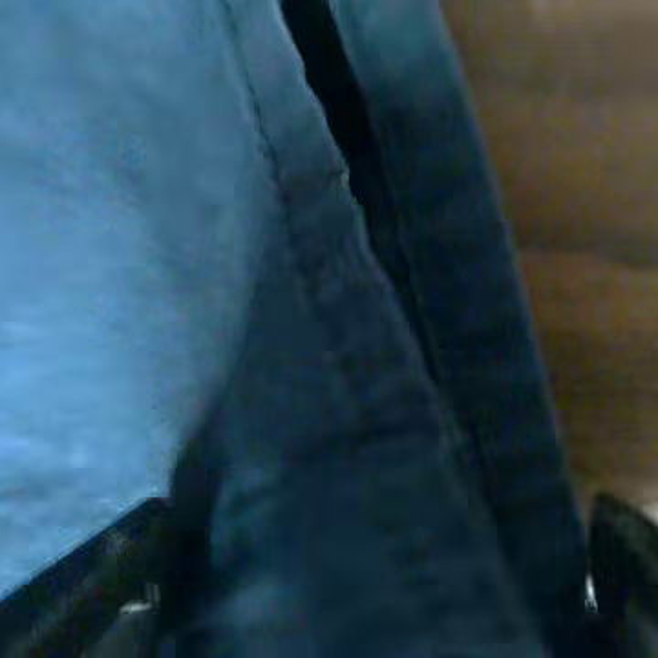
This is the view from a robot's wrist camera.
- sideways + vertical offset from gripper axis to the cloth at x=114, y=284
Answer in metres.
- Left: 0.050 metres, then up: 0.032 metres
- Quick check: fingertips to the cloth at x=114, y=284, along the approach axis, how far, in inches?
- Approximately 1.3 inches
